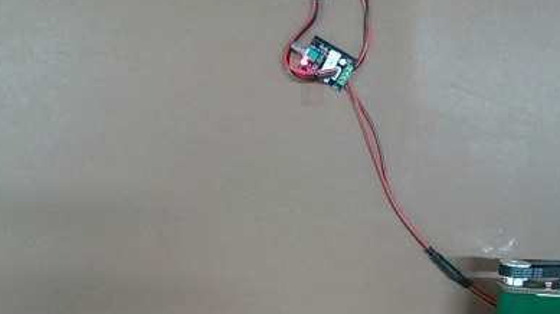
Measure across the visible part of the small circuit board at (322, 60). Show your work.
True span: about 4.9 cm
Edge pixels: (305, 50), (348, 76)
Apparent span = sqrt((348 - 305)^2 + (76 - 50)^2) = 50 px
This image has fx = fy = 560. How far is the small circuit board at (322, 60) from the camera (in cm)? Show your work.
Depth = focal length * true span / apparent span = 560 * 4.9 / 50 = 54.9 cm
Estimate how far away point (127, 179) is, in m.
0.580
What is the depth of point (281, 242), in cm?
58.9
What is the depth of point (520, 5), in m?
0.539
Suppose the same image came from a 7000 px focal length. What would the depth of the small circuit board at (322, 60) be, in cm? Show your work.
Depth = focal length * true span / apparent span = 7000 * 4.9 / 50 = 686.0 cm
